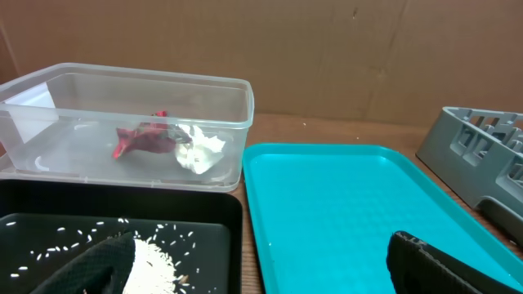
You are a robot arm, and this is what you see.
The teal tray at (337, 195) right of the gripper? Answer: Yes
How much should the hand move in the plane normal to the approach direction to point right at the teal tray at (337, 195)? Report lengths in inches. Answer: You'd move 4.3 in to the right and 6.3 in down.
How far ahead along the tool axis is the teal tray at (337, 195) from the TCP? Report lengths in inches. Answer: About 9.7 in, forward only.
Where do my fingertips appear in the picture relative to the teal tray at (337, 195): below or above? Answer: The fingertips appear below the teal tray at (337, 195) in the picture.
